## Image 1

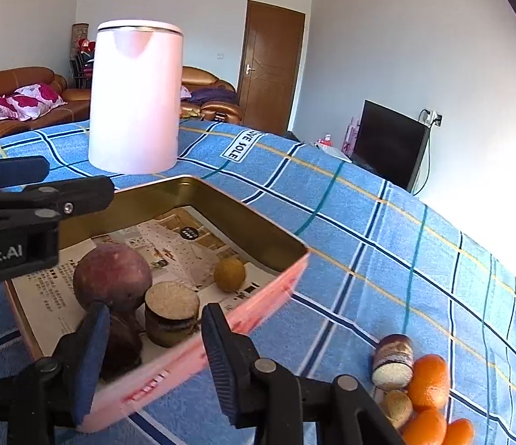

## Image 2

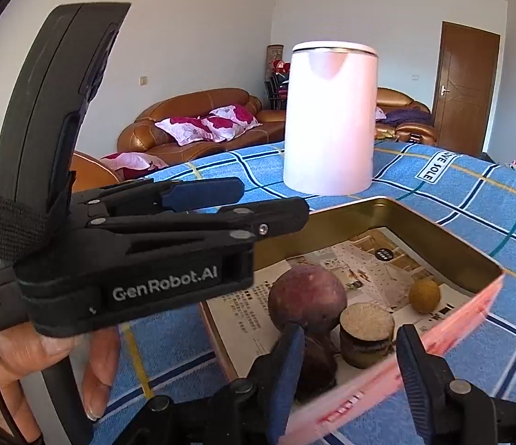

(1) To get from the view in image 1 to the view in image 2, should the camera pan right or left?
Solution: Left.
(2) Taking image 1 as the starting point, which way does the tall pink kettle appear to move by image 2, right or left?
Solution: Right.
